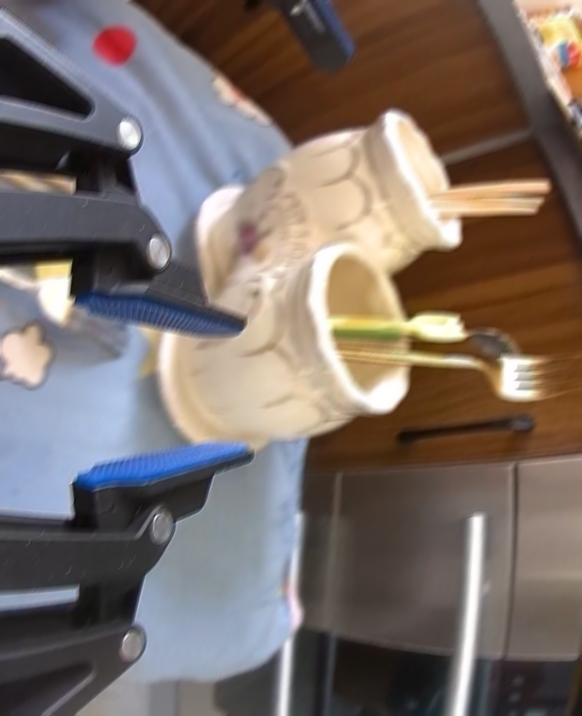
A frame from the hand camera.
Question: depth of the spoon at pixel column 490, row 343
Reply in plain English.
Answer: I'd say 19.2 centimeters.

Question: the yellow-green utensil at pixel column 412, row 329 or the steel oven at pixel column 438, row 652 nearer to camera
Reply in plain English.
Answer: Should be the yellow-green utensil.

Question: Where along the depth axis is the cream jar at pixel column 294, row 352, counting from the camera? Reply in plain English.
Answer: It's roughly 16.1 centimeters from the lens.

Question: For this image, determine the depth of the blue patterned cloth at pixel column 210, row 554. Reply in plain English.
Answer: 21.7 centimeters from the camera.

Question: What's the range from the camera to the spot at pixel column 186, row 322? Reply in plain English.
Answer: Estimated at 9.6 centimeters.

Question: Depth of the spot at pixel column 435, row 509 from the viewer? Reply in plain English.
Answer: About 37.7 centimeters.

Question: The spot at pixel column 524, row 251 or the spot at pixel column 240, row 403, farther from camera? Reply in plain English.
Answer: The spot at pixel column 524, row 251 is deeper.

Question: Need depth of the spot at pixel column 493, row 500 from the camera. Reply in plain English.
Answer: Roughly 33.9 centimeters from the viewpoint.

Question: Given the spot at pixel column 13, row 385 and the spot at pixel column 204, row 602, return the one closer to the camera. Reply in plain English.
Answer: The spot at pixel column 13, row 385 is nearer.

